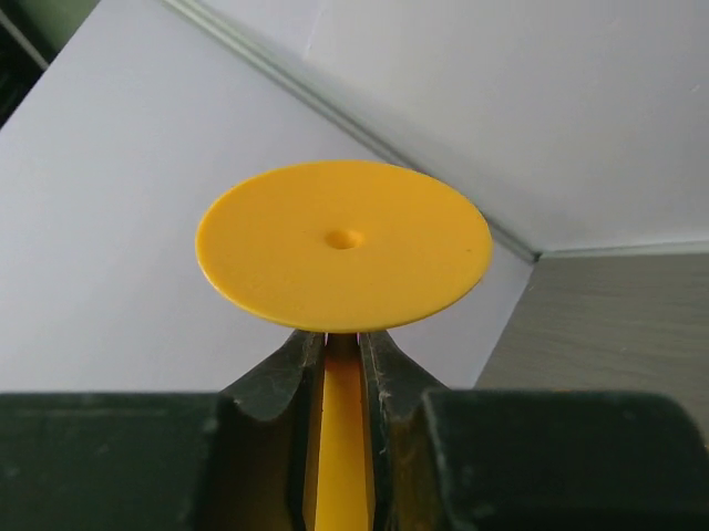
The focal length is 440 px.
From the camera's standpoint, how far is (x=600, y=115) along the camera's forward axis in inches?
19.42

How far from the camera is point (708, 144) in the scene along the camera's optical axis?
17.71 inches

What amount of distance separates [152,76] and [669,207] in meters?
0.818

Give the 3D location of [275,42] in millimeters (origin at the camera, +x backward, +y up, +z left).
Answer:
(-736, 389, 125)

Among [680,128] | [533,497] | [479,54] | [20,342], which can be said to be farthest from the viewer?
[20,342]

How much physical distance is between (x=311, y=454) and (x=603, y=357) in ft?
2.130

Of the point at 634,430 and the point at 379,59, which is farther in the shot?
the point at 379,59

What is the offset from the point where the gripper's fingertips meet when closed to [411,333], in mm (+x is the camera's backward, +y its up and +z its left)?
(-722, -108, -128)

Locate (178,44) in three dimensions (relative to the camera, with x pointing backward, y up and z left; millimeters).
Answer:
(-751, 394, 296)

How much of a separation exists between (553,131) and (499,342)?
0.428 meters

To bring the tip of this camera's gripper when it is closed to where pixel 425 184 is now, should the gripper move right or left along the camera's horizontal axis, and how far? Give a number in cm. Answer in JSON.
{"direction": "right", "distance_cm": 2.5}

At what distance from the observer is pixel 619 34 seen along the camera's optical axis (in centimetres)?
39.7

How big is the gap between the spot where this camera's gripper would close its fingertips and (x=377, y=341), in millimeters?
37

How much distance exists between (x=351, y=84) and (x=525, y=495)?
769mm

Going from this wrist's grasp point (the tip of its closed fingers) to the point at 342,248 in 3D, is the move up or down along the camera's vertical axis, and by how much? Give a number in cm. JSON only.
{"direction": "up", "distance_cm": 2.4}

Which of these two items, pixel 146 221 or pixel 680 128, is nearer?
pixel 680 128

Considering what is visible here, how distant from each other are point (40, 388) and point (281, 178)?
0.780 meters

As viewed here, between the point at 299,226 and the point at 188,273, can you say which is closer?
the point at 299,226

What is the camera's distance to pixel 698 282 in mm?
551

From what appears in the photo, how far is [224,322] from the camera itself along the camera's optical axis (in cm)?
77.2

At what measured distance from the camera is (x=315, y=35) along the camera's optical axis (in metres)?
0.659

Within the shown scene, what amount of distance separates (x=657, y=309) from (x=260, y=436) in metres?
0.685

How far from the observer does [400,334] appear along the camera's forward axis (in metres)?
0.865

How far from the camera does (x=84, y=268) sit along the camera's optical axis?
0.716 meters

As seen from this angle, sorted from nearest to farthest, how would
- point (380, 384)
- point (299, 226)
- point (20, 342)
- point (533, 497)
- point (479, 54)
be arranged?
1. point (533, 497)
2. point (380, 384)
3. point (299, 226)
4. point (479, 54)
5. point (20, 342)

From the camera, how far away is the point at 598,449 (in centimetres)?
3.2

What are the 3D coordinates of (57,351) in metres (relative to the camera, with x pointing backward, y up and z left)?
(-0.708, -0.133, 0.479)
